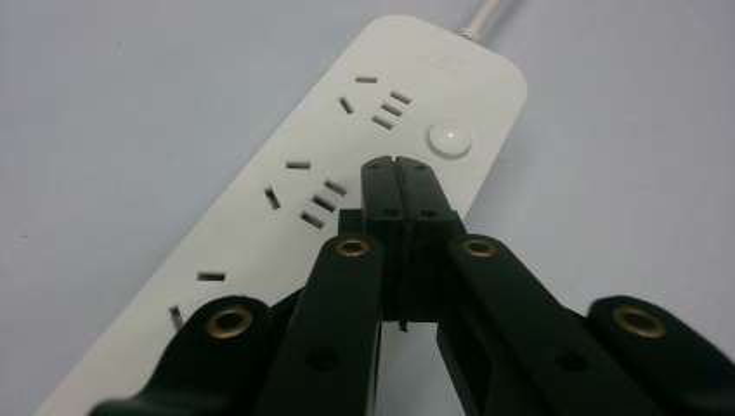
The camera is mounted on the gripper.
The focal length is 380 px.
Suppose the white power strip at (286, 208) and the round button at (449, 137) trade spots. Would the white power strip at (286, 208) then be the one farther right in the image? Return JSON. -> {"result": "yes"}
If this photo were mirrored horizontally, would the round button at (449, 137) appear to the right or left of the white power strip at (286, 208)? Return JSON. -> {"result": "left"}
